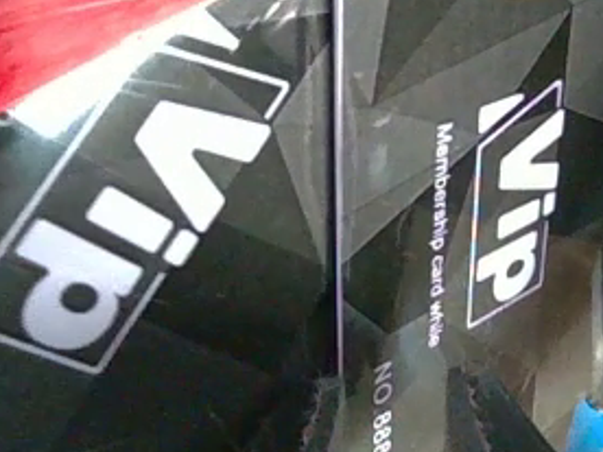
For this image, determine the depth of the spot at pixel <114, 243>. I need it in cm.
7.2
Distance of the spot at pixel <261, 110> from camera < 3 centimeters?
No.
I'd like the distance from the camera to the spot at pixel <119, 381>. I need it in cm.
7.9
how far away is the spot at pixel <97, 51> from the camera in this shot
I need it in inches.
2.5
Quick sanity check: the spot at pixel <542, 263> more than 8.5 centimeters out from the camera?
Yes.
